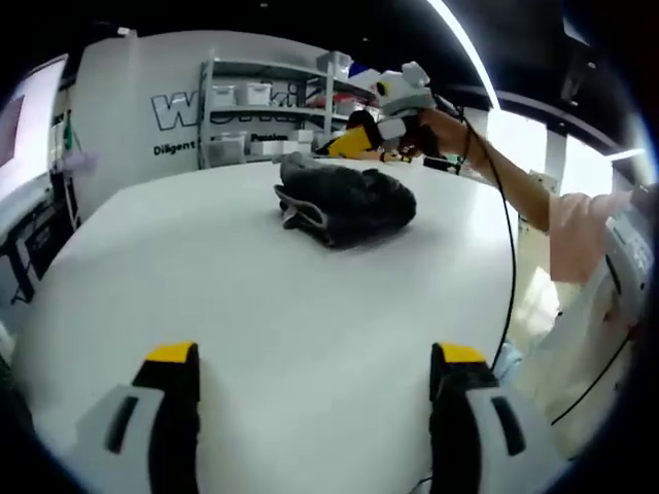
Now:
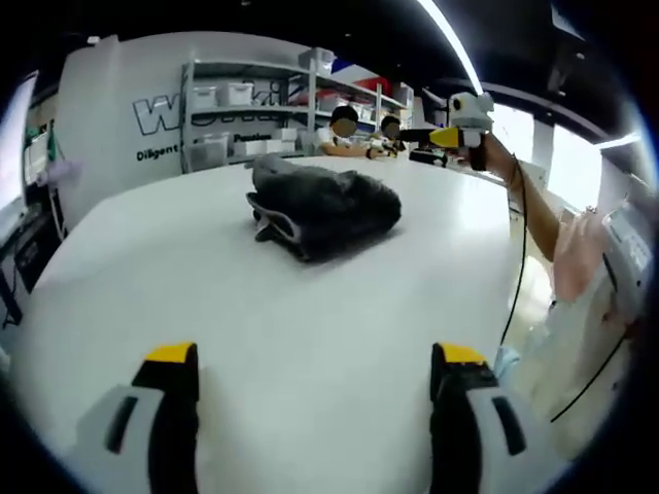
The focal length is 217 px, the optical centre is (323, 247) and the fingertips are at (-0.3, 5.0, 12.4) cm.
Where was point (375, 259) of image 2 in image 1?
[391, 254]
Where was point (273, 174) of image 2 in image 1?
[301, 168]
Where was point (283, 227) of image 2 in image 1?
[312, 216]
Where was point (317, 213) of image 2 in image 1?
[344, 204]
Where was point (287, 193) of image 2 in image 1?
[318, 185]
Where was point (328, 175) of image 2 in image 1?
[354, 171]
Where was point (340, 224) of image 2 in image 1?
[362, 217]
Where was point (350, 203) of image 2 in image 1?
[372, 197]
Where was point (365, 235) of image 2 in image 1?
[383, 229]
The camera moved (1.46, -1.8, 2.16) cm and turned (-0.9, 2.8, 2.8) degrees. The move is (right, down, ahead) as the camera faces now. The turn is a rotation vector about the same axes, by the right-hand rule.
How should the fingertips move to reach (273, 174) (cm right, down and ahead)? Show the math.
In image 1: (301, 168)
Lens distortion: too large to triangulate
Estimated depth ≈ 26.6 cm
Right of the camera ≈ -6.6 cm
Down from the camera ≈ -9.5 cm
Offset = (right, down, depth) - fingertips = (-6.6, -9.5, 26.6) - (-0.3, 5.0, 12.4) = (-6.3, -14.5, 14.2) cm
Would closing now pinch that exact spot? no
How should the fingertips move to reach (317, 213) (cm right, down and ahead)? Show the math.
In image 1: (344, 204)
Lens distortion: small
Without the rotation = (344, 204) rotated by (0.9, -2.8, -2.8) degrees = (331, 200)
Shift in x = 331 - 317 = 14 px
Pixels from centre = 331 - 323 = 8 px
Depth = (focal length · move right - pixels from centre · move ahead) / shift = (217 · 1.46 - 8 · 2.16) / 14 = (316.82 - 17.28) / 14 = 299.54 / 14 = 21.4 cm
Right of the camera = (x - centre x) · depth / focal length = (317 - 323) · 21.4 / 217 = -0.6 cm
Down from the camera = (y - centre y) · depth / focal length = (213 - 247) · 21.4 / 217 = -3.4 cm
Offset = (right, down, depth) - fingertips = (-0.6, -3.4, 21.4) - (-0.3, 5.0, 12.4) = (-0.3, -8.4, 9.0) cm
Would closing now pinch that exact spot? no
